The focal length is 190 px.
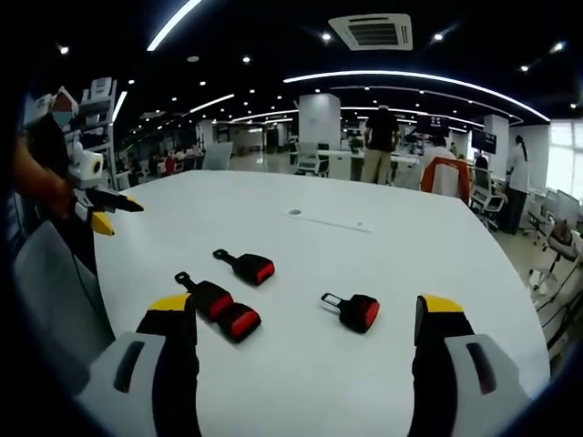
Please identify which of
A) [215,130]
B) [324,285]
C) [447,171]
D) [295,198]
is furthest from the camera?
[215,130]

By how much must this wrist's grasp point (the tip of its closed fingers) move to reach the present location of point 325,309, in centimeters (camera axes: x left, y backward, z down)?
(-4.0, -14.6, 8.9)

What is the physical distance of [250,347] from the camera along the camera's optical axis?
20.5 cm

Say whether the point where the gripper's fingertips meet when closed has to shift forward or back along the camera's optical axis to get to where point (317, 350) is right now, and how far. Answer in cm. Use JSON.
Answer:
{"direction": "forward", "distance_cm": 7.6}

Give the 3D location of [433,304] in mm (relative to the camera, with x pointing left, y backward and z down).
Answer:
(-72, -75, 49)

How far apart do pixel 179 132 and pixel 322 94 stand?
4.928 m

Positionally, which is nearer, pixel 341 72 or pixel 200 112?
pixel 341 72

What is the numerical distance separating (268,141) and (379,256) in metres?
6.437

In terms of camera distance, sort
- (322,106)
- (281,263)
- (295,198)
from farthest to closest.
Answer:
(322,106), (295,198), (281,263)

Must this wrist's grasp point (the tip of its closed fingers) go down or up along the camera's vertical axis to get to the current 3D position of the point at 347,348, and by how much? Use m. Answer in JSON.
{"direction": "down", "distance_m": 0.116}

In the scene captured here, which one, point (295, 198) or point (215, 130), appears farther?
point (215, 130)

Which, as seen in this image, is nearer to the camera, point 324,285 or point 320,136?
point 324,285

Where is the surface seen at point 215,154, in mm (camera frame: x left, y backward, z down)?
(803, -1707, -581)

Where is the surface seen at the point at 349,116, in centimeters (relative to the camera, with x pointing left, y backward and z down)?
(-180.7, -591.6, -335.2)

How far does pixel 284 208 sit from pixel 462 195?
2.300 m

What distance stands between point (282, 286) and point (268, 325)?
91 mm

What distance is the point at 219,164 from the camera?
5.410ft

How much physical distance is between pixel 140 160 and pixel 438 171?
7.315 metres

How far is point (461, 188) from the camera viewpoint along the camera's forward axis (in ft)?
5.559

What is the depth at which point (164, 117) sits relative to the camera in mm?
4914

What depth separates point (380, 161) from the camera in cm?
272.6

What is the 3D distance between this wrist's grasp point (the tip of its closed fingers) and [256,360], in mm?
148

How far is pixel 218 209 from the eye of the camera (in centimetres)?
69.9

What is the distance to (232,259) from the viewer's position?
0.387m

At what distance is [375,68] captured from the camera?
3368 mm

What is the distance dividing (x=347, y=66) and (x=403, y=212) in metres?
4.658

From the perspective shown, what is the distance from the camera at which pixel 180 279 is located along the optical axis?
315 millimetres
